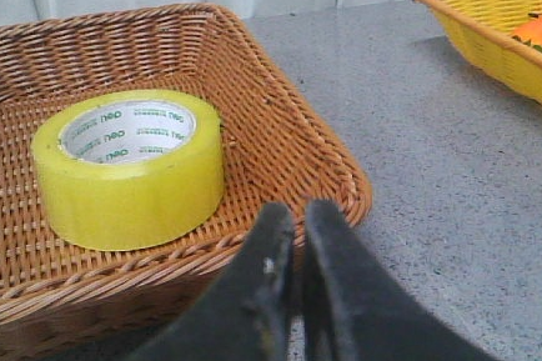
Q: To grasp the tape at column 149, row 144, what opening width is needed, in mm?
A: Around 103 mm
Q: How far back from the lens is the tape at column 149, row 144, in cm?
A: Around 42.6 cm
